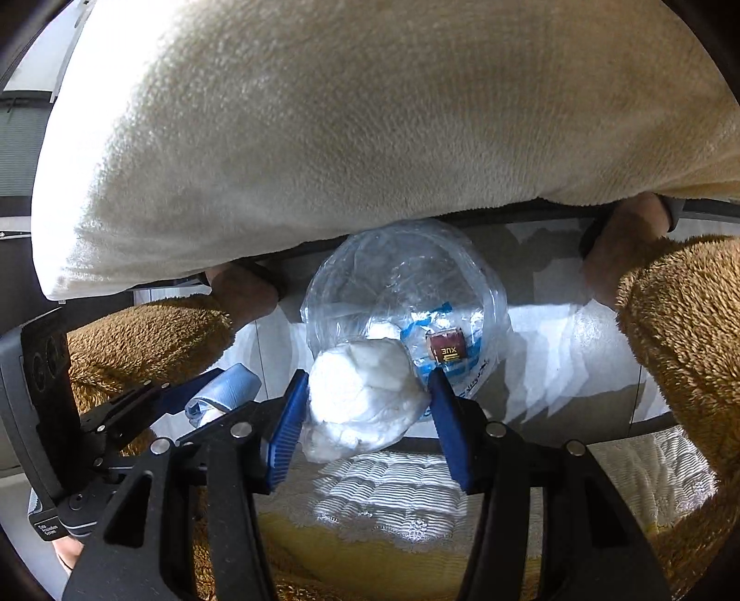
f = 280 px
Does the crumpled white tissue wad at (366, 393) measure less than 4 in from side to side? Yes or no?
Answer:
Yes.
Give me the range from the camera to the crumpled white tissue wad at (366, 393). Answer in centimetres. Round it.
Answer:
10
